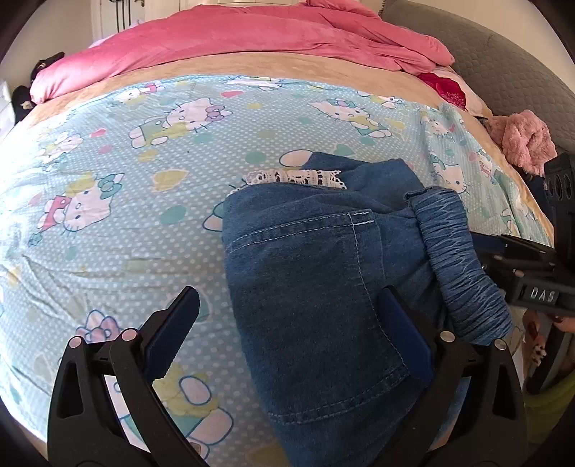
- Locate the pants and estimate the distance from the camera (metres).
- [316, 287], 0.10 m
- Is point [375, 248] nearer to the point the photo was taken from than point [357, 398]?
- No
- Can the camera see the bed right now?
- Yes
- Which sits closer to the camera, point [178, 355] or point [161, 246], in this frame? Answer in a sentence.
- Looking at point [178, 355] and point [161, 246], the camera sits closer to point [178, 355].
